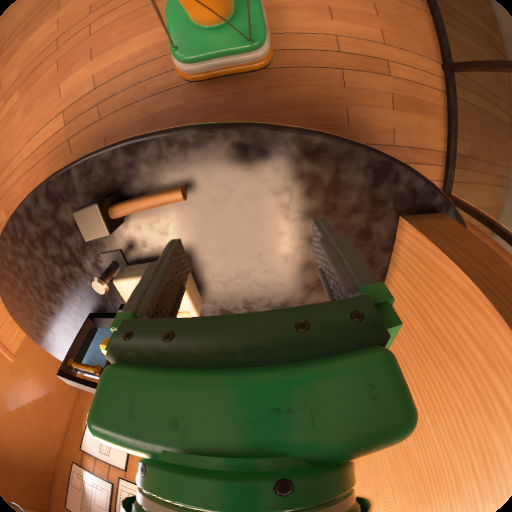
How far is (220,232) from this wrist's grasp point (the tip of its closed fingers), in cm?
26.5

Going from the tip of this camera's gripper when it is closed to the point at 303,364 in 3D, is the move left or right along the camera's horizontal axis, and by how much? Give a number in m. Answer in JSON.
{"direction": "right", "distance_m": 0.019}

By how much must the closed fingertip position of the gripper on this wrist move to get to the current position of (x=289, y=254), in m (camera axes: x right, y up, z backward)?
(0.076, -0.005, -0.287)

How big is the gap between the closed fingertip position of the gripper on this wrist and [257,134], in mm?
247

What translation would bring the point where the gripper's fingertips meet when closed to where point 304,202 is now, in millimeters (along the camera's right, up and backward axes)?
(96, 91, -224)

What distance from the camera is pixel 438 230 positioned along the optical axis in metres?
0.321

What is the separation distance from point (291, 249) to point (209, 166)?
0.230 meters

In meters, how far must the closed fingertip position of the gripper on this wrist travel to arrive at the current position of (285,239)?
0.276

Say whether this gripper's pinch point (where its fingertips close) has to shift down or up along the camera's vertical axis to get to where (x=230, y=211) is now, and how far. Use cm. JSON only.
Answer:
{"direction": "up", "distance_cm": 7.4}

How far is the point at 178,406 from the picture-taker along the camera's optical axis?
0.136ft

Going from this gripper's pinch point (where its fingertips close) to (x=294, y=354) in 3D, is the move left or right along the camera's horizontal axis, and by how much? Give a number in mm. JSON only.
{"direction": "right", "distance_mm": 16}

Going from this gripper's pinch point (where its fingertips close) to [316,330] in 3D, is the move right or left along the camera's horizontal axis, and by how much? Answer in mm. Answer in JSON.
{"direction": "right", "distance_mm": 24}

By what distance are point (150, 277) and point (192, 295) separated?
1.149ft

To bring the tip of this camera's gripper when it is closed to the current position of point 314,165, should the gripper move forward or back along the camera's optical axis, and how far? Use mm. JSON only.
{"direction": "forward", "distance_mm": 185}

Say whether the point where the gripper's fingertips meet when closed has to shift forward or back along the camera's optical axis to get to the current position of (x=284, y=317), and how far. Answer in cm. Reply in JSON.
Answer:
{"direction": "back", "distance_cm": 8.9}

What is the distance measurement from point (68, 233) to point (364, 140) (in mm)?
1368

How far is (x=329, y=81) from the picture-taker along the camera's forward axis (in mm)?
788

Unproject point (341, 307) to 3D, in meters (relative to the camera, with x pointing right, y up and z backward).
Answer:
(0.027, -0.017, -0.063)

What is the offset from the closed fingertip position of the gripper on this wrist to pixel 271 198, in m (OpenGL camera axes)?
(0.034, 0.096, -0.219)

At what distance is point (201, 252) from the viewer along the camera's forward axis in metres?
0.432
